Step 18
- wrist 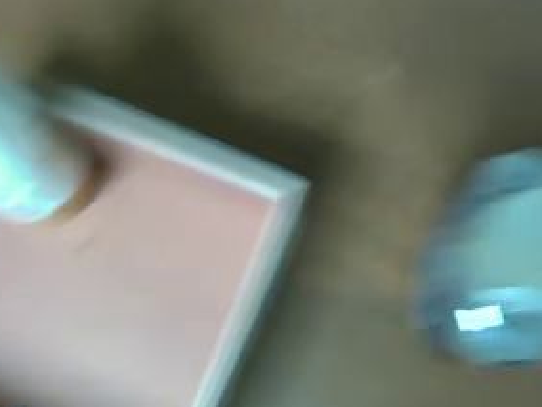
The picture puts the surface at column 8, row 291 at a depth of 0.34 m.
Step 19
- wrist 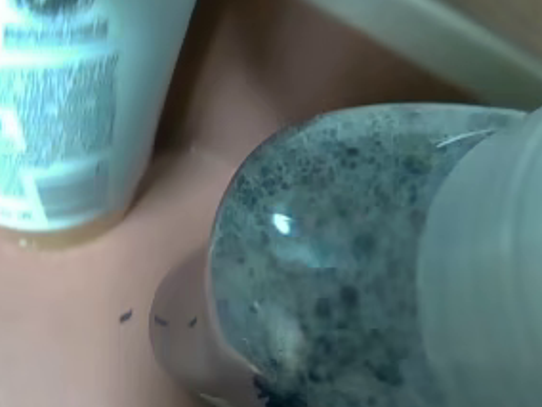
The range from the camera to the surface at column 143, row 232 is 0.17 m.
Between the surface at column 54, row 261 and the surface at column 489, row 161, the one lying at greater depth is the surface at column 54, row 261.
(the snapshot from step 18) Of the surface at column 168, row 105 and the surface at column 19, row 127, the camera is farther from the surface at column 168, row 105.
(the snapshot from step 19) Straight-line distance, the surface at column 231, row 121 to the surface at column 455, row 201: 0.09 m.
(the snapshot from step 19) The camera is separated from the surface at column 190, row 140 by 0.17 m.
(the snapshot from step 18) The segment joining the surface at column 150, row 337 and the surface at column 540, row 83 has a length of 0.25 m.
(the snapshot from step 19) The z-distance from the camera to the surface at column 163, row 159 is 0.17 m.
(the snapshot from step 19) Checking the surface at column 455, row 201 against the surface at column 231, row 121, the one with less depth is the surface at column 455, row 201.
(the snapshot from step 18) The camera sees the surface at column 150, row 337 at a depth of 0.33 m.
